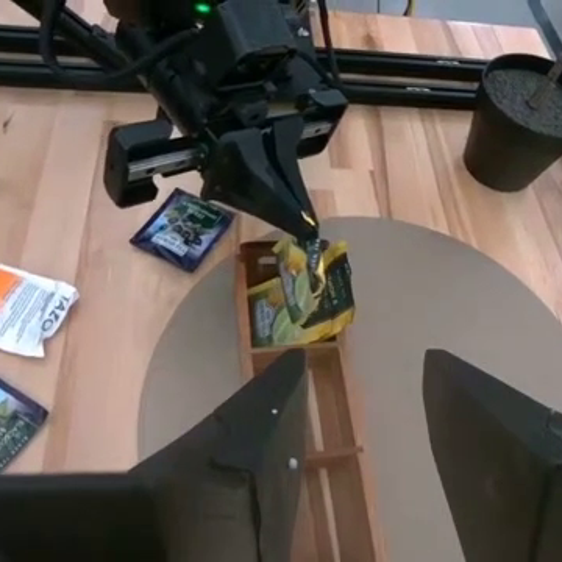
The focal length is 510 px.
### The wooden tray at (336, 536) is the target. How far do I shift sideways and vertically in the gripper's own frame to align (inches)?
0.1 inches left, then 8.9 inches down

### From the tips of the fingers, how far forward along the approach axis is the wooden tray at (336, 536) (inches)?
6.5 inches

